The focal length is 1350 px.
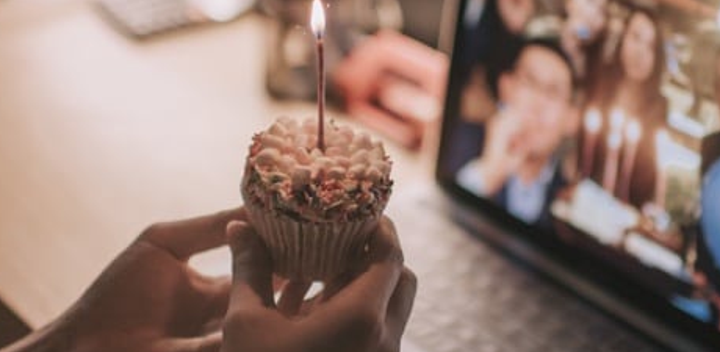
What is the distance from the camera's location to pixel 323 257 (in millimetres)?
908

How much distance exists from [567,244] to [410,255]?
14 centimetres

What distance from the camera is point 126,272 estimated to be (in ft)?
3.15

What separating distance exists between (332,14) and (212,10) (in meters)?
0.23

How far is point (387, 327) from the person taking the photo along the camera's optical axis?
0.84 metres

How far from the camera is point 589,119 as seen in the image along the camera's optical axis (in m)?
1.10

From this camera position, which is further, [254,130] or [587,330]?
[254,130]

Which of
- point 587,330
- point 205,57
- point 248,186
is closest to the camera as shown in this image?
point 248,186

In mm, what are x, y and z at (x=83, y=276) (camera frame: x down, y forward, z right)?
(84, 1160, -233)

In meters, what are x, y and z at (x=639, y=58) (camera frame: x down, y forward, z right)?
(-0.09, 1.05, 0.22)

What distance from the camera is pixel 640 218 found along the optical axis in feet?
3.51

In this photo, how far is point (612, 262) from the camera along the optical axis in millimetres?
1101

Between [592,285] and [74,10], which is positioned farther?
[74,10]

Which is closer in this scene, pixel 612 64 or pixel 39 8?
pixel 612 64

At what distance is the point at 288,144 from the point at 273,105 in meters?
0.52

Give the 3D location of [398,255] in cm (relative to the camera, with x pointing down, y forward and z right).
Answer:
(5, 87, 2)

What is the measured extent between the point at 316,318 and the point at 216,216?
0.20m

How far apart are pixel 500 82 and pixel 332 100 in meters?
0.32

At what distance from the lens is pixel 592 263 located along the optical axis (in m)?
1.12

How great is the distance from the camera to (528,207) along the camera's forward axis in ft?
3.82

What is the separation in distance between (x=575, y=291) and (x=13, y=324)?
18.2 inches

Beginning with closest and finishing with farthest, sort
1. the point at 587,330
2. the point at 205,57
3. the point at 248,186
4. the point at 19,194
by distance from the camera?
the point at 248,186 < the point at 587,330 < the point at 19,194 < the point at 205,57

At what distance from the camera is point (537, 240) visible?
45.8 inches
